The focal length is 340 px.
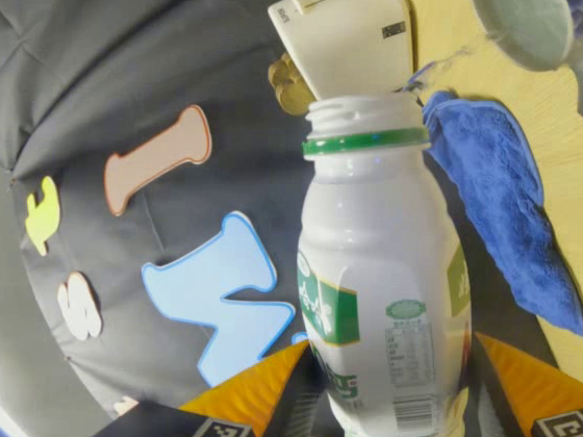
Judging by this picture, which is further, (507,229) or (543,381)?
(507,229)

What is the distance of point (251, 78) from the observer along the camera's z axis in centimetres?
48.5

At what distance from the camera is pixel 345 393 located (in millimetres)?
105

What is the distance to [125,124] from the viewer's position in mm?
657

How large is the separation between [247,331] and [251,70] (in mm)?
506

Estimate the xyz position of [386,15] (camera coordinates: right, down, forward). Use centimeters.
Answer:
(9.3, -26.8, 30.6)

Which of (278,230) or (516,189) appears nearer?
(516,189)

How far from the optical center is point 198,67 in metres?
0.500

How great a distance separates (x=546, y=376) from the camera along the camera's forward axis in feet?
0.241

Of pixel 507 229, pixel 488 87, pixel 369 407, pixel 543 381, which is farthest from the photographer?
pixel 507 229

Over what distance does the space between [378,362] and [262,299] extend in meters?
0.497

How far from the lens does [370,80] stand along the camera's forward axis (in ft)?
1.402

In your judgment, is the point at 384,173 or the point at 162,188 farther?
the point at 162,188

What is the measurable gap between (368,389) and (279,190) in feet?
1.510

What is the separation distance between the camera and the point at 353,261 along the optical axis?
3.53 inches

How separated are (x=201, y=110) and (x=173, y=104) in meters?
0.092

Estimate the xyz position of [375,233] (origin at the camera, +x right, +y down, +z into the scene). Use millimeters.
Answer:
(22, 5, 88)

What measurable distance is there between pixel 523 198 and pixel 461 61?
7.36 inches

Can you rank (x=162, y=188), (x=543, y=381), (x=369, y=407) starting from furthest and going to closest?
(x=162, y=188) > (x=369, y=407) > (x=543, y=381)

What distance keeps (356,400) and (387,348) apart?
0.033m

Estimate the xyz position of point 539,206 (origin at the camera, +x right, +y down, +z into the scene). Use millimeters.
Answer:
(264, -11, 285)

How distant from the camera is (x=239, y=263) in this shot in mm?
578

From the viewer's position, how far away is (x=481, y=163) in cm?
33.6
